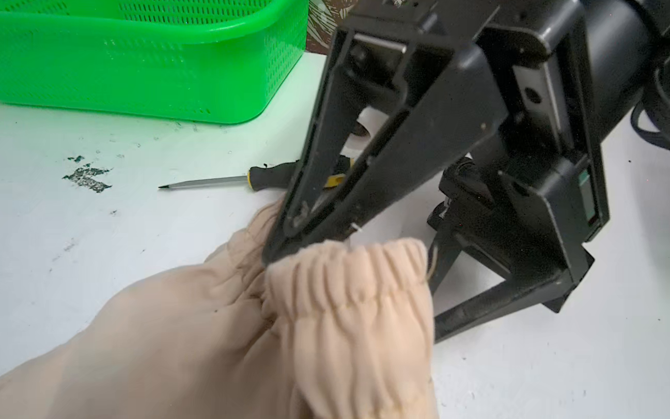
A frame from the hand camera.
**Which is further off, the point at (654, 189) or the point at (12, 99)?**
The point at (12, 99)

**Can you tell me whether the screwdriver at (224, 181) or the point at (375, 24) is closer to the camera?**
The point at (375, 24)

**Does the point at (546, 400) or the point at (472, 112) sit farther from the camera?**
The point at (546, 400)

**The point at (269, 50): less than 0.24 m from camera?**
No

**Camera distance of the point at (519, 264)?**
0.146 m

